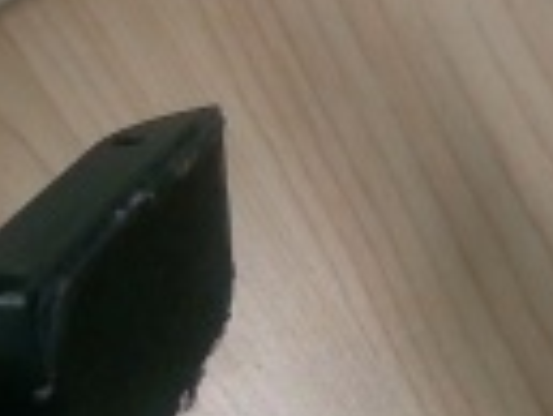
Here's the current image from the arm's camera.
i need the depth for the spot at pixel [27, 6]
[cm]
Its depth is about 20.0cm.
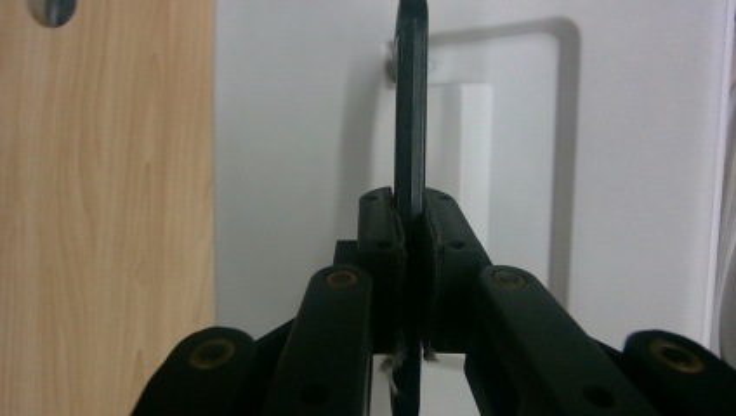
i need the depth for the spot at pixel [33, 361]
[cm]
Its depth is about 36.5cm.
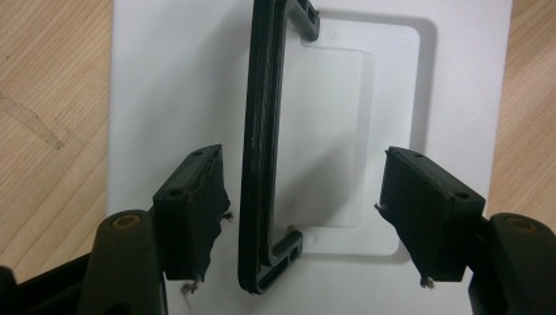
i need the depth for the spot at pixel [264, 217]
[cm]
Its depth is about 8.7cm.
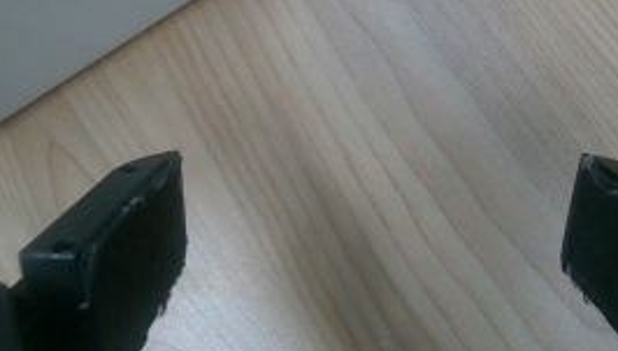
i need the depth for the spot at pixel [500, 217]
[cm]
Its depth is about 16.2cm.
